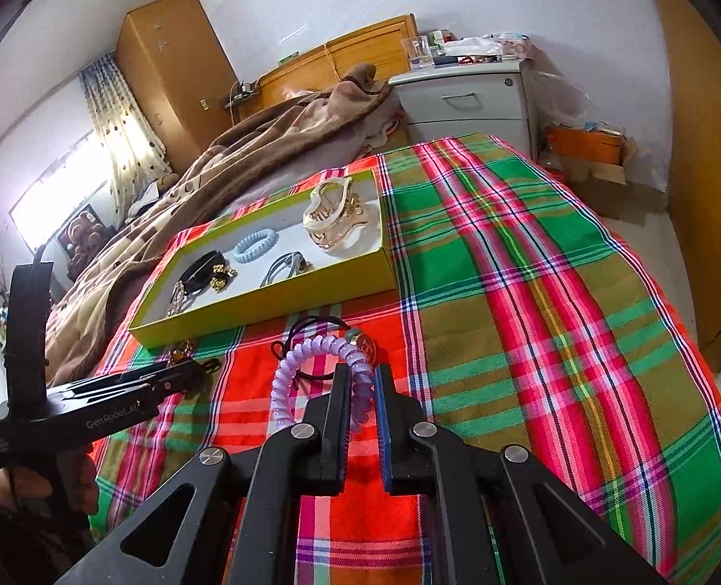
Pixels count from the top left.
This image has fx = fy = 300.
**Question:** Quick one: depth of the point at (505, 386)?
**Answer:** 12.6 centimetres

